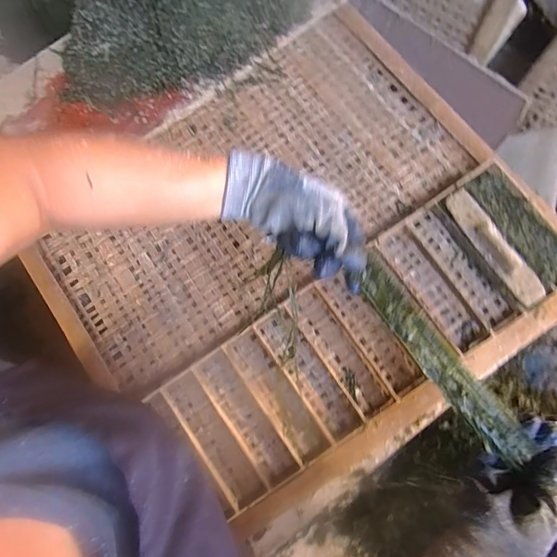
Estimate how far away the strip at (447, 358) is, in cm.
38.8
